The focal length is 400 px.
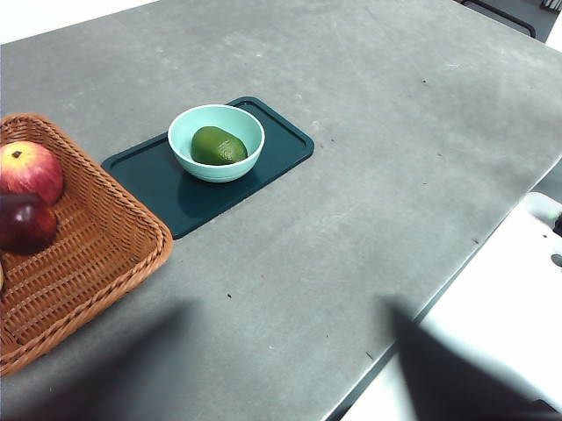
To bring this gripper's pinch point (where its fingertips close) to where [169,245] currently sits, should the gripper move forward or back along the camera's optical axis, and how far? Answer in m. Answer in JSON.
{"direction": "forward", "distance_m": 0.273}

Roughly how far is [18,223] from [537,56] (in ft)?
3.216

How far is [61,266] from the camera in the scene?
0.427 metres

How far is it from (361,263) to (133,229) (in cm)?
26.1

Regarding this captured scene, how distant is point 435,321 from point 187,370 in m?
0.402

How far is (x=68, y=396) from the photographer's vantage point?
35.9 cm

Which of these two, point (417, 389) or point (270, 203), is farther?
point (270, 203)

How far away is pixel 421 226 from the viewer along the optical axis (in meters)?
0.523

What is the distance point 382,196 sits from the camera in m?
0.549

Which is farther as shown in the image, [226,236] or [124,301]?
[226,236]

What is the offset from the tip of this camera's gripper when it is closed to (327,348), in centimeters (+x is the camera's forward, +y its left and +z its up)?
(28.5, -3.9, -11.1)

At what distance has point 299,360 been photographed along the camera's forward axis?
39.8 centimetres

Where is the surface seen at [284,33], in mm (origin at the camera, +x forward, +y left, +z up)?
(811, 7, 360)

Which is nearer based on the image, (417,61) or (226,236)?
(226,236)

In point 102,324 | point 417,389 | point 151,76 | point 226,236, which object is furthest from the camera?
point 151,76

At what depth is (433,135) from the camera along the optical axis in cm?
64.5

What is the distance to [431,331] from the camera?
17.17 inches

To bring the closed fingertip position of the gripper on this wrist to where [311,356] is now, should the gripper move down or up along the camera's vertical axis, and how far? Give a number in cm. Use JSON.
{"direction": "down", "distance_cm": 11.7}

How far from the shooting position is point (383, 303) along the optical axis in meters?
0.446

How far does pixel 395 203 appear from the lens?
54.3cm

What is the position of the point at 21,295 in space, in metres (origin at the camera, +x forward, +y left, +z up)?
(0.403, 0.268, -0.085)

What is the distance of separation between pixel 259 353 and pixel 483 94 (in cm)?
62.5

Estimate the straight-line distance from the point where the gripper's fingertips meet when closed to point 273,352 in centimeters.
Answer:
30.0

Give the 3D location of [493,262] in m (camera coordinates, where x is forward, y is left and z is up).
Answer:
(0.502, -0.258, -0.065)

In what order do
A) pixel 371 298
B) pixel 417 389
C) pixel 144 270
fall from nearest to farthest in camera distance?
1. pixel 417 389
2. pixel 144 270
3. pixel 371 298

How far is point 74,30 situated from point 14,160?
0.441 metres

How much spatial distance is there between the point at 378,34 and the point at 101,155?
0.613 meters
